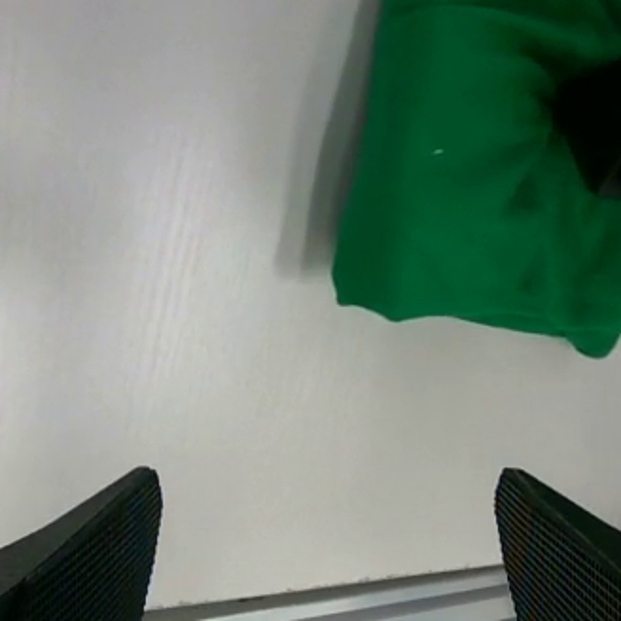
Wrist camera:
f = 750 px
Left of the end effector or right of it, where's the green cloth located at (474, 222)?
Right, I think.
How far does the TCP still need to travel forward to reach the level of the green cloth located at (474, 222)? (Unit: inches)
Close to 7.0 inches.
